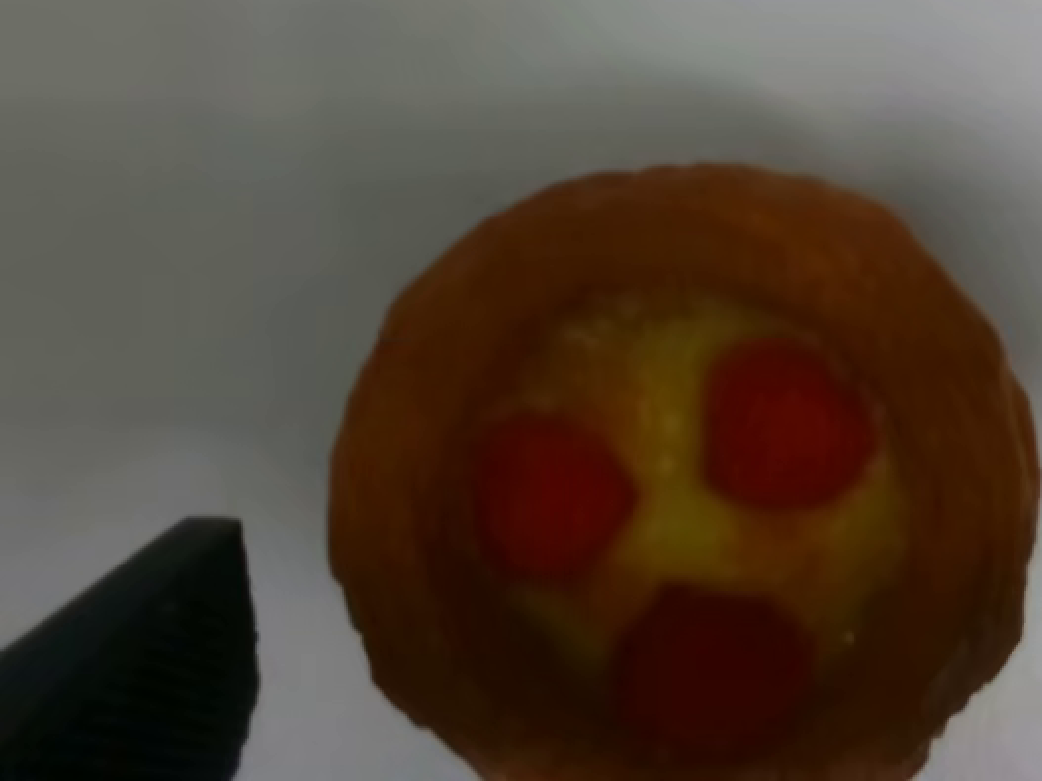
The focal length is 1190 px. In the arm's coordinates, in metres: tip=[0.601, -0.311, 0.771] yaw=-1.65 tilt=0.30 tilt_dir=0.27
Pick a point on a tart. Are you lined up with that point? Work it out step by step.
Tart: pixel (681, 475)
Where the gripper would land: (674, 619)
Offset right in the image ≈ 0.001 m
Offset up in the image ≈ 0.015 m
Image right, in the arm's axes = (cos(yaw), sin(yaw)) = (cos(-1.65), sin(-1.65)) = (-0.079, -0.997)
Image up, in the arm's axes = (-sin(yaw), cos(yaw)) = (0.997, -0.079)
Move = offset right * image right + offset up * image up = 0.001 * (-0.079, -0.997) + 0.015 * (0.997, -0.079) = (0.015, -0.002) m
Goal = tip + move = (0.601, -0.311) + (0.015, -0.002) = (0.616, -0.313) m
Length of the move = sqrt(0.015^2 + (-0.002)^2) = 0.015 m
Lined up (within 0.02 m)? 0.015 < 0.02, so yes
